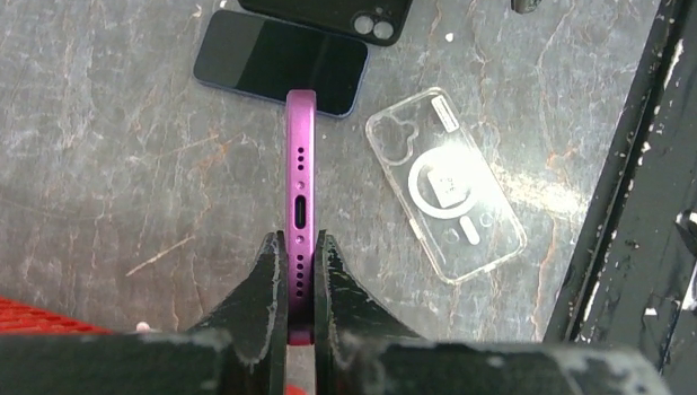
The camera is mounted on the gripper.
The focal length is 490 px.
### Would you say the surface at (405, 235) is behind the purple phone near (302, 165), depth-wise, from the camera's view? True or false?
True.

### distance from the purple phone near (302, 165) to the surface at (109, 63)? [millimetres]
385 millimetres

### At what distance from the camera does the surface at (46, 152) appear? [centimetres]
It's 42.2 centimetres away.

